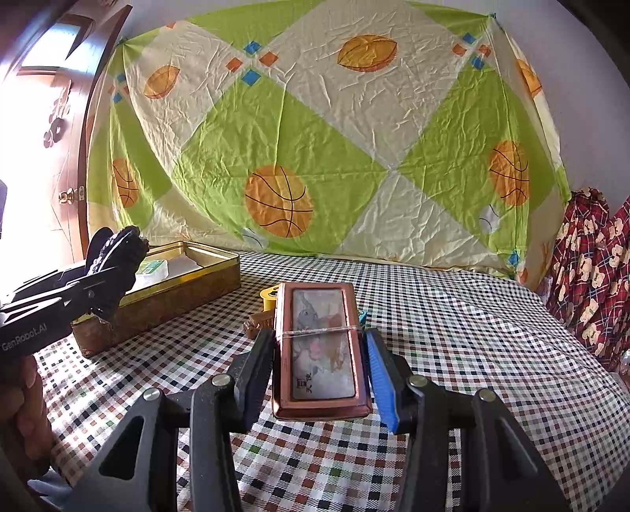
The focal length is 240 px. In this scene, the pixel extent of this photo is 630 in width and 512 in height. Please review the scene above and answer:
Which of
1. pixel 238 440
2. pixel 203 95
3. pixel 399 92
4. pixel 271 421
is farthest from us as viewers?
pixel 203 95

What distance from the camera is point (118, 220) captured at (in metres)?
0.567

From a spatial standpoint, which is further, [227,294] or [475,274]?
[475,274]

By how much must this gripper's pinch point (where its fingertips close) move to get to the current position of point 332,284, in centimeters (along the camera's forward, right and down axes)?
(0.2, 0.7, -2.9)

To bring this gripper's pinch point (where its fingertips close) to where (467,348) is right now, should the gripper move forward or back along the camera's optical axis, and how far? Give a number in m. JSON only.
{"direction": "forward", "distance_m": 0.107}

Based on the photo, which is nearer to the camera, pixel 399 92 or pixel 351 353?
pixel 351 353

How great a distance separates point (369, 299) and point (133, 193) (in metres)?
0.702

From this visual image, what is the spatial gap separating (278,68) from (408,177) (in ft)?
1.262

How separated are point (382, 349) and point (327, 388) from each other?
1.13 inches

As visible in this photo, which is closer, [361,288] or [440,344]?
[440,344]

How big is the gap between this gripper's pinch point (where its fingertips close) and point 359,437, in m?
0.085

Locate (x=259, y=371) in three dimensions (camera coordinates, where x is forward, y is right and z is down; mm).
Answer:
(85, -22, 38)

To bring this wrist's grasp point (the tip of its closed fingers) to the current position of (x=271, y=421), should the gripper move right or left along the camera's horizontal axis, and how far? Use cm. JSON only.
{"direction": "left", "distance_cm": 3.5}

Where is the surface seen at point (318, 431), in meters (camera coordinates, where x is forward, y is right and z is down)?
(0.143, 0.001, 0.113)

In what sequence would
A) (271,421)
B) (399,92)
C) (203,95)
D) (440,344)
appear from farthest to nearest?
1. (203,95)
2. (399,92)
3. (440,344)
4. (271,421)

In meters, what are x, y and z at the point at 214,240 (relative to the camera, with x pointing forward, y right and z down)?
(0.578, -0.264, -0.078)

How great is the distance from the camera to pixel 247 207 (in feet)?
1.669

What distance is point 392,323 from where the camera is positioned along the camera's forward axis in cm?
29.4

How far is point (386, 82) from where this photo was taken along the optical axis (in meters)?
0.387

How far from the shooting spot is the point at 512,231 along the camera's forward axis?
1.407 ft

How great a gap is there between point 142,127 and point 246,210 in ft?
1.530

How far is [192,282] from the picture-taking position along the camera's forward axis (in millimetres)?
290

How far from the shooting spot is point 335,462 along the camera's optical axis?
0.118 m

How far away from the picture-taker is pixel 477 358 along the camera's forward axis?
21.5cm

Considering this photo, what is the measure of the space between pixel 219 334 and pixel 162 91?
2.211 ft

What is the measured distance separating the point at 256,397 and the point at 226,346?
0.173m

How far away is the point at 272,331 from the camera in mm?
111
